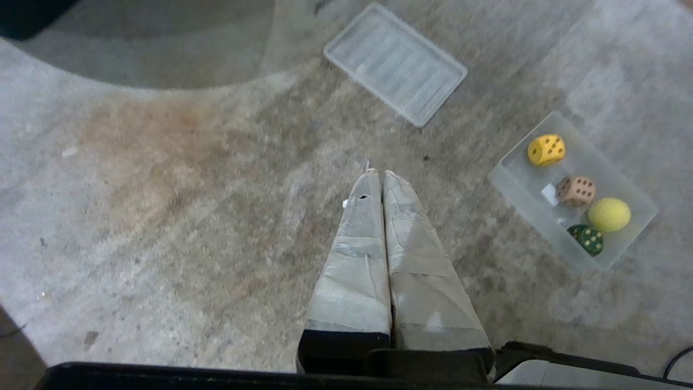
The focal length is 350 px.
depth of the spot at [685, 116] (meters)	0.80
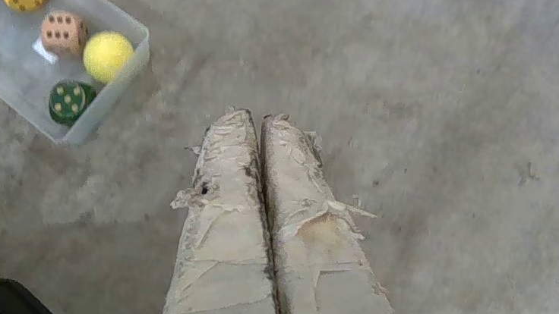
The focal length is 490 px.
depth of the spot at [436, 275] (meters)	0.65
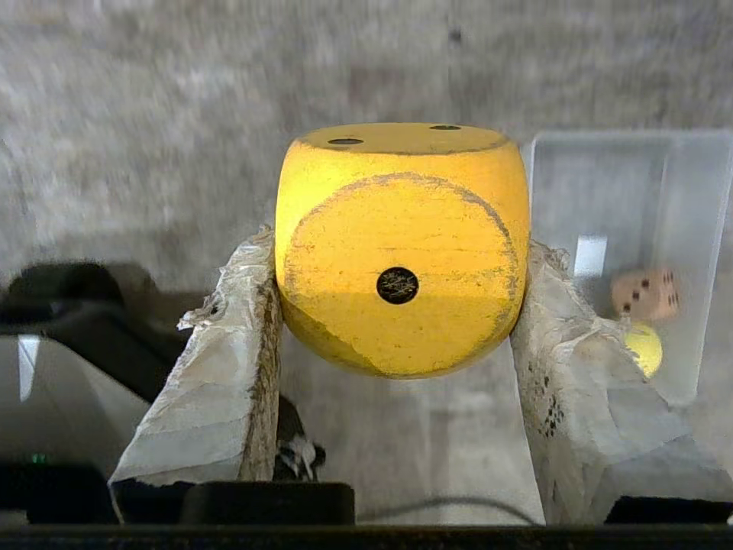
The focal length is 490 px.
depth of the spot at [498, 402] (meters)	0.59
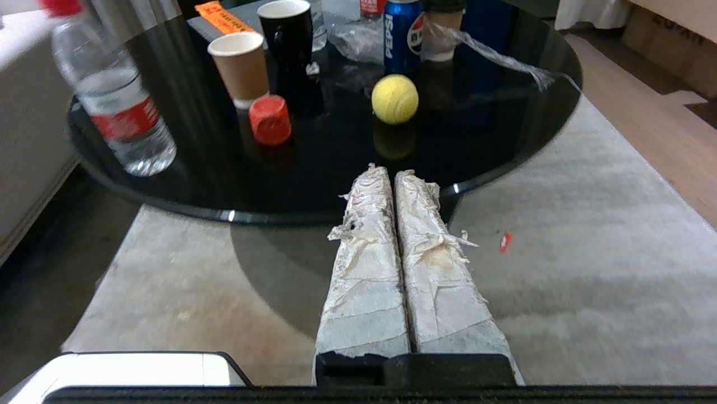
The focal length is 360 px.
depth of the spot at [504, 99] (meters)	0.56
